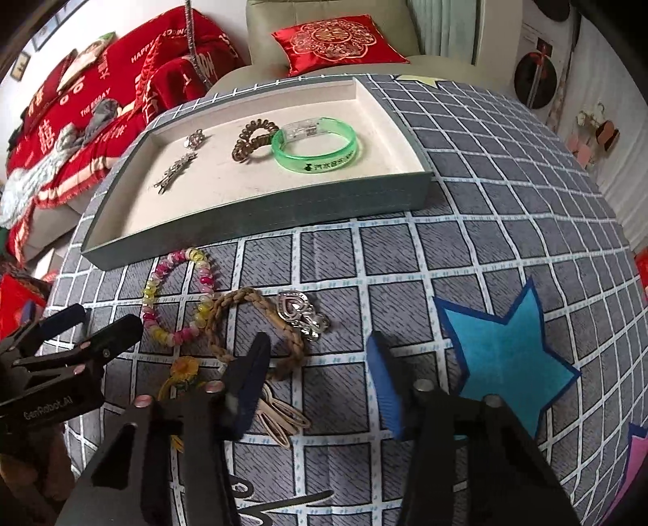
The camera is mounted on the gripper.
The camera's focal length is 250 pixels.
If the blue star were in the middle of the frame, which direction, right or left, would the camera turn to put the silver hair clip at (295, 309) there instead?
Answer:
Left.
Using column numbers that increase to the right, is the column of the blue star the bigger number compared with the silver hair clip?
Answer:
Yes.
